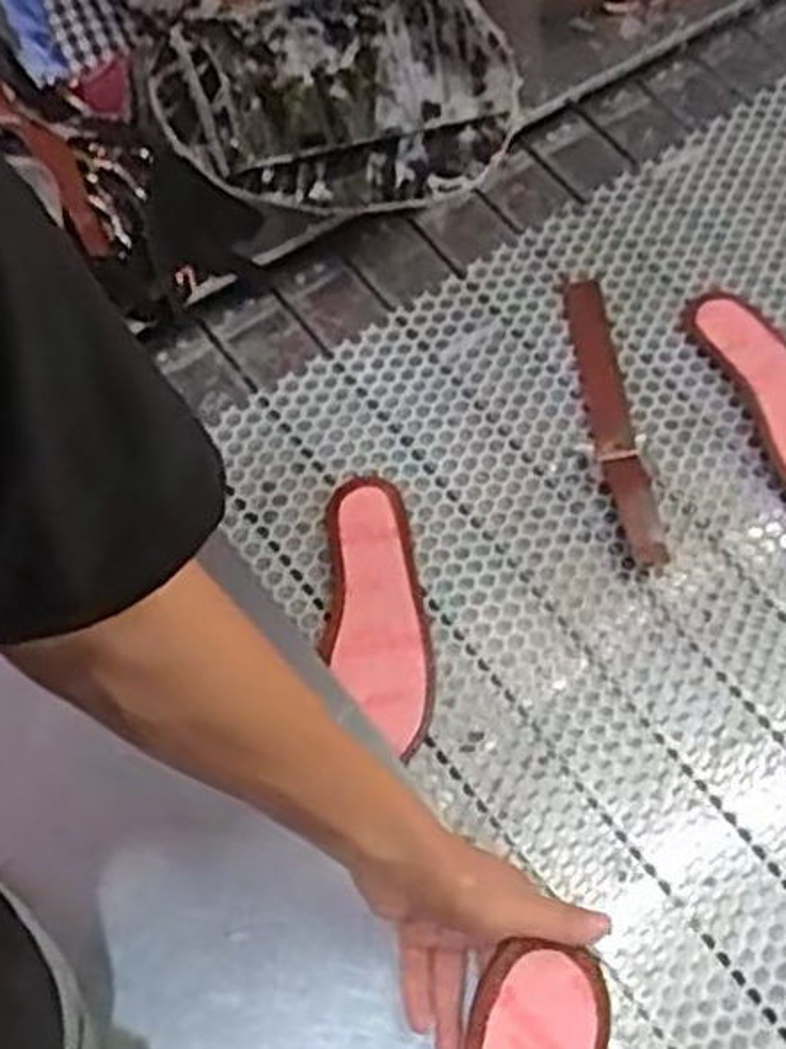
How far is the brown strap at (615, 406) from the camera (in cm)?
86.8
